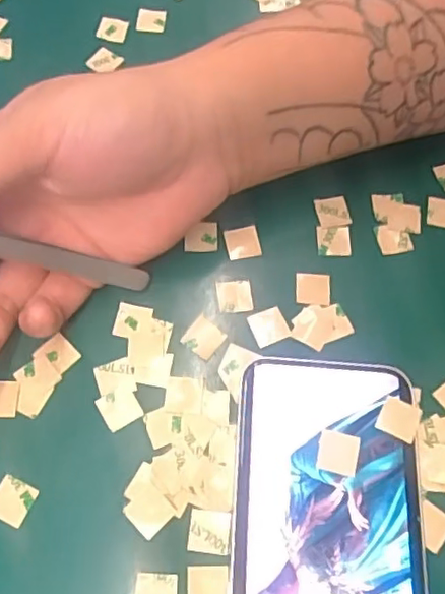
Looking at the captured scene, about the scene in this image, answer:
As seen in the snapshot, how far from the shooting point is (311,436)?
24.4 centimetres

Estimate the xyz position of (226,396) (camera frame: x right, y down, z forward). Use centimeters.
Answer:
(0.1, 4.1, 25.5)

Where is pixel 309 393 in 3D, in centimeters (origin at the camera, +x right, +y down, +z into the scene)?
(3.5, 3.9, 25.1)

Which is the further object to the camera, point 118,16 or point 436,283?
point 118,16

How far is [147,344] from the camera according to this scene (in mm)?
263

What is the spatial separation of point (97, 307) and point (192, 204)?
6.3 cm

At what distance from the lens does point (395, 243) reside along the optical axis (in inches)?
11.36

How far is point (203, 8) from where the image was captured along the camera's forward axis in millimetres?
346

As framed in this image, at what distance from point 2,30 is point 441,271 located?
0.26m

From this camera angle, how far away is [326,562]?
225mm

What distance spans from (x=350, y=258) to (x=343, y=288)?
15 millimetres

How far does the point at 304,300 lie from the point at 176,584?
0.417 feet

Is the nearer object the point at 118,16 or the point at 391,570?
the point at 391,570

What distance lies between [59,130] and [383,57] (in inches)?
5.35

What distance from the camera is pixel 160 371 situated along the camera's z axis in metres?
0.26

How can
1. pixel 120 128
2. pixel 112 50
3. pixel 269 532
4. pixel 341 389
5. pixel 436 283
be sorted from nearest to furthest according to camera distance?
1. pixel 120 128
2. pixel 269 532
3. pixel 341 389
4. pixel 436 283
5. pixel 112 50

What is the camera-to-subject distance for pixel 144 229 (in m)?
0.25

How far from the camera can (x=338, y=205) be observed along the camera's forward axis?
0.968ft

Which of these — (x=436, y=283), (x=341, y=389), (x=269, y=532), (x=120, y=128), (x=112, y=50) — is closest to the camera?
(x=120, y=128)

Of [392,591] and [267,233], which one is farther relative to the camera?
[267,233]

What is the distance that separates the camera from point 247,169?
253 mm

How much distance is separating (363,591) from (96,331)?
0.14 meters

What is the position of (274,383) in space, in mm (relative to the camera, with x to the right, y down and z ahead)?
(21, 35, 252)
